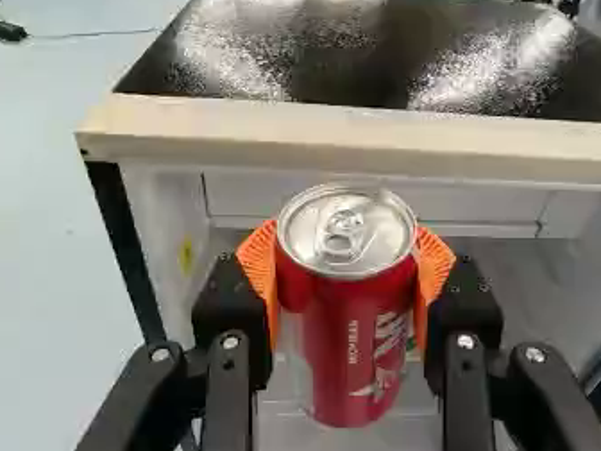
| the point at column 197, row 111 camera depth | 0.284 meters |
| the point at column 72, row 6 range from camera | 2.663 meters |
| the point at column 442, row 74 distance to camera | 0.344 meters |
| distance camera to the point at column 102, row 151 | 0.276 meters |
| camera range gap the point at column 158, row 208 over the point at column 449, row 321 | 0.189 meters |
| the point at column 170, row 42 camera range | 0.371 meters |
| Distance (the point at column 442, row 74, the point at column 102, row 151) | 0.266 meters |
